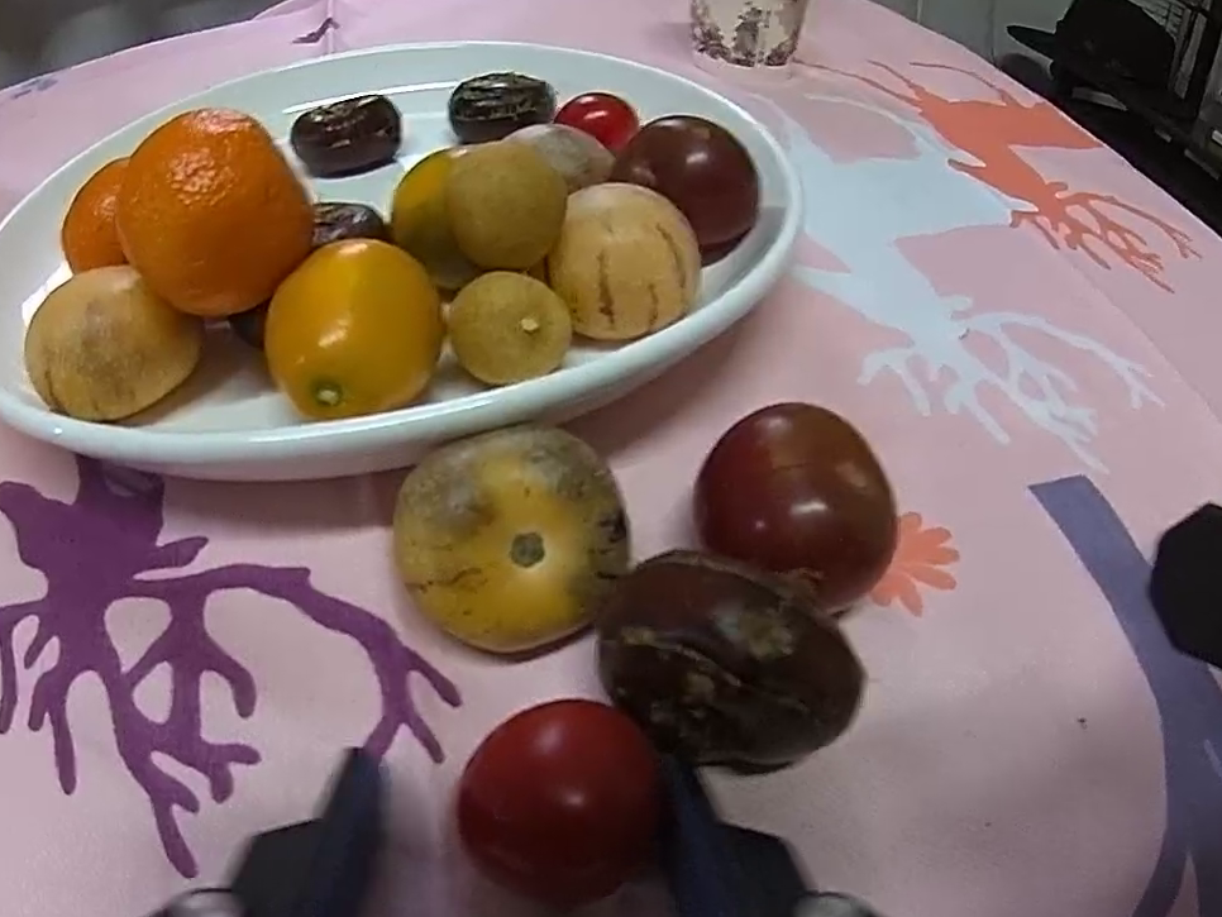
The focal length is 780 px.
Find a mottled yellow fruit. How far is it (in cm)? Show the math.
Location: (510, 538)
Endpoints: (405, 588), (621, 495)
Apparent size = √((621 - 405)² + (588 - 495)²) = 235 px
True size ≈ 4.0 cm
Depth = focal length · true size / apparent size = 780 · 4.0 / 235 = 13.3 cm
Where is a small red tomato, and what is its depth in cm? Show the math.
Location: (561, 798)
Endpoints: (454, 803), (660, 803)
Apparent size = 660 - 454 = 206 px
True size ≈ 3.0 cm
Depth = focal length · true size / apparent size = 780 · 3.0 / 206 = 11.4 cm
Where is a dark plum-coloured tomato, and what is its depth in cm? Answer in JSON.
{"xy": [797, 520], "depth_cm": 12.6}
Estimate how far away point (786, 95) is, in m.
0.303
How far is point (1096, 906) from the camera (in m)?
0.106
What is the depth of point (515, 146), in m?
0.154
